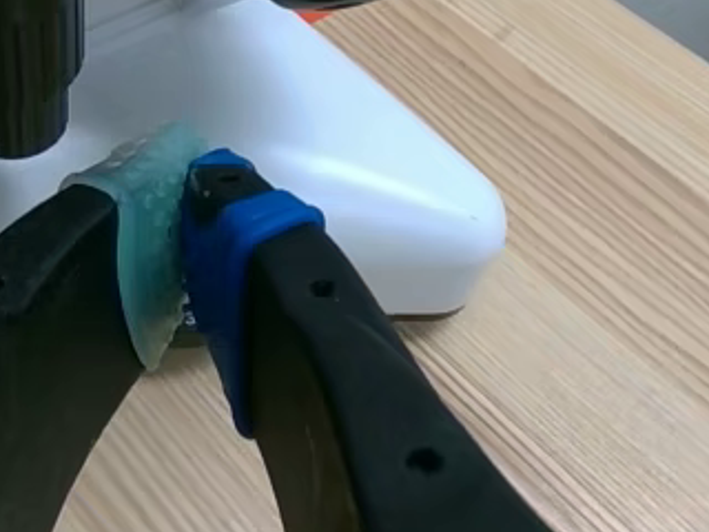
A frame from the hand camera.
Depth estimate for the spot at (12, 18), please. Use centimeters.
The camera is 13.7 cm from the spot at (12, 18).

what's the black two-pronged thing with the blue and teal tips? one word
Gripper

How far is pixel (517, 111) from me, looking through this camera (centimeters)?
Roughly 32.8 cm.

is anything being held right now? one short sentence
No, nothing is clearly being held, and the two padded tips are close together.

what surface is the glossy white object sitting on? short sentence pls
It's on a light wood-grain surface.

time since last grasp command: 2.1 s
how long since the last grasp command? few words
2.1 s

